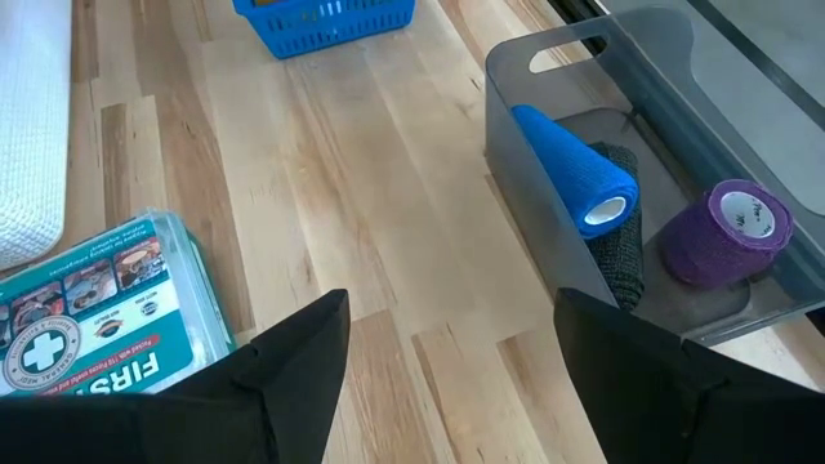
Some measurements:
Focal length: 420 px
Between the blue roll at pixel (574, 168) and the grey bin at pixel (670, 77), my fingertips are closest to the blue roll.
